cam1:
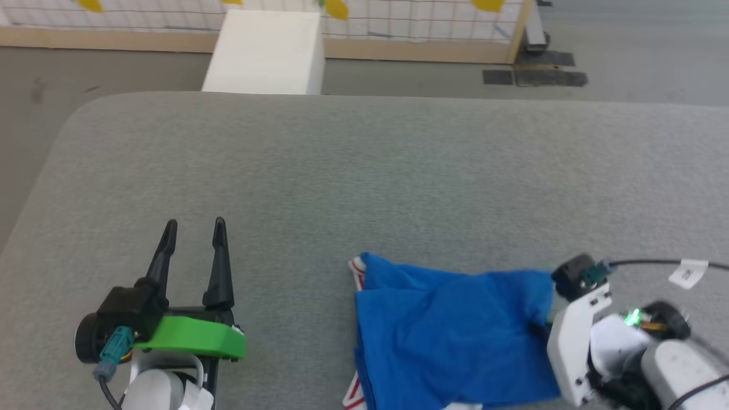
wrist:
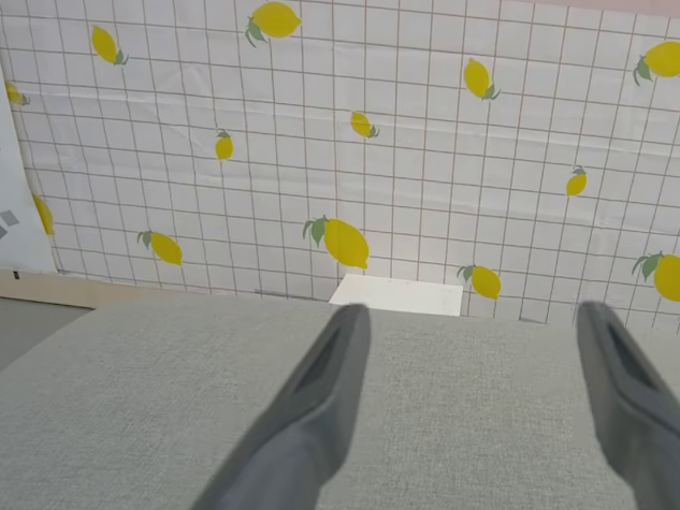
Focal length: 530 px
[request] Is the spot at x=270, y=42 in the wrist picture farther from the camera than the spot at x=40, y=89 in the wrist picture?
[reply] Nope.
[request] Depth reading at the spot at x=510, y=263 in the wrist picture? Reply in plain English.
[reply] Somewhere near 89.7 cm.
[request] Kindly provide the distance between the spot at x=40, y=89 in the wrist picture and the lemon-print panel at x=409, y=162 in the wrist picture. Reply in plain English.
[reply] roughly 63.5 cm
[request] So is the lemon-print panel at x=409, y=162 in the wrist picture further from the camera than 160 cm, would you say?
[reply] Nope.
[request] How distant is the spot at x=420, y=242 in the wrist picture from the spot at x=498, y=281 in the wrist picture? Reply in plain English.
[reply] The distance is about 16.1 cm.
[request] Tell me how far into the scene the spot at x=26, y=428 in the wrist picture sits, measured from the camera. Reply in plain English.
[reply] Roughly 33.6 cm from the viewpoint.
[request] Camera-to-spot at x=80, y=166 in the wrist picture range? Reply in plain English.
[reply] Somewhere near 104.4 cm.
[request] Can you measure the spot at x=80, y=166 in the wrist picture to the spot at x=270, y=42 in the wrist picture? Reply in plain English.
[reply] approx 43.4 cm
